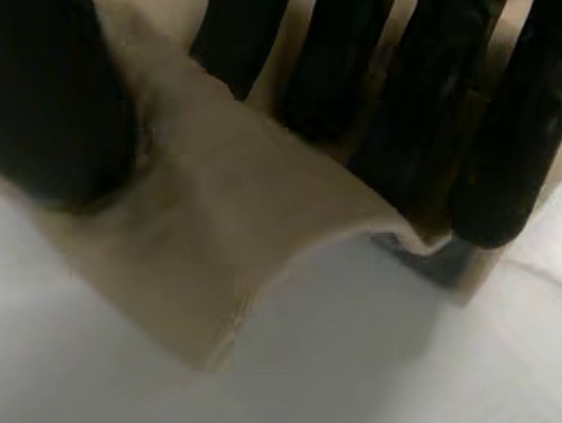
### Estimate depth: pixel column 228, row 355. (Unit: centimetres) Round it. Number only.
12

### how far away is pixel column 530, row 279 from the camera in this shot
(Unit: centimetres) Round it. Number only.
17

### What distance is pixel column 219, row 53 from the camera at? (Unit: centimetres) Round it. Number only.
13

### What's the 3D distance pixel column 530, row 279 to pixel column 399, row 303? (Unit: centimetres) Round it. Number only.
5

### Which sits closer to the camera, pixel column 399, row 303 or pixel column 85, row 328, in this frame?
pixel column 85, row 328

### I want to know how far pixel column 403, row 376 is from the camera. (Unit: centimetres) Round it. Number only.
13

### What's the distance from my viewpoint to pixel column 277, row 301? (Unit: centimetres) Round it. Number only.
13

